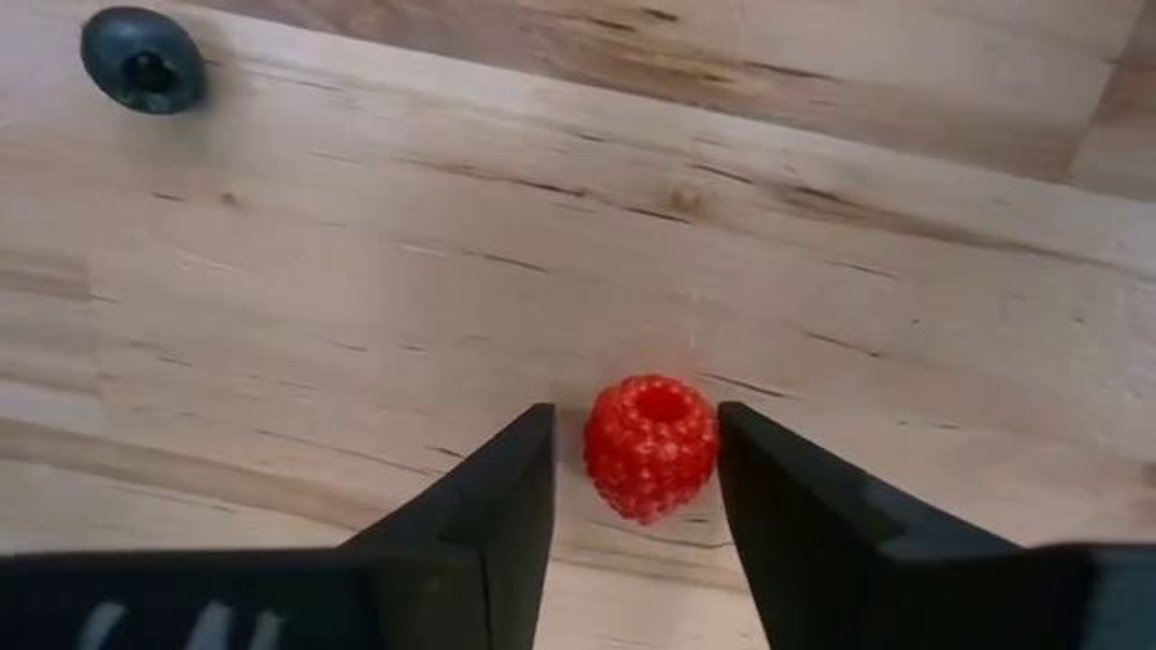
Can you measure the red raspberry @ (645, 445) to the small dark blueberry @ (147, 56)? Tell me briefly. approx 9.7 cm
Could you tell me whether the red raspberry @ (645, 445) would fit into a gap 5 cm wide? Yes.
